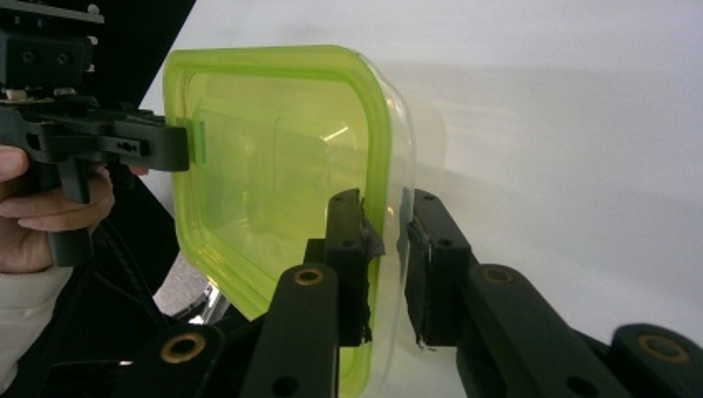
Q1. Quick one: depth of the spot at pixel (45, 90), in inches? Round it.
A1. It's roughly 9 in from the lens.

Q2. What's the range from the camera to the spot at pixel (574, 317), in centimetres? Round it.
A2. Maybe 12 cm.

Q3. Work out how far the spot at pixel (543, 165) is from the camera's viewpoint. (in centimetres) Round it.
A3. Maybe 14 cm.

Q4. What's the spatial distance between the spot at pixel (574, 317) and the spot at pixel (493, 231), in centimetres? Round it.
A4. Around 4 cm, point to point.

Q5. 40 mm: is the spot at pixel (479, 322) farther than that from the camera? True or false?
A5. true

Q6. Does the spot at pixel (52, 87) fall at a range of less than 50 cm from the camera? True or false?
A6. true

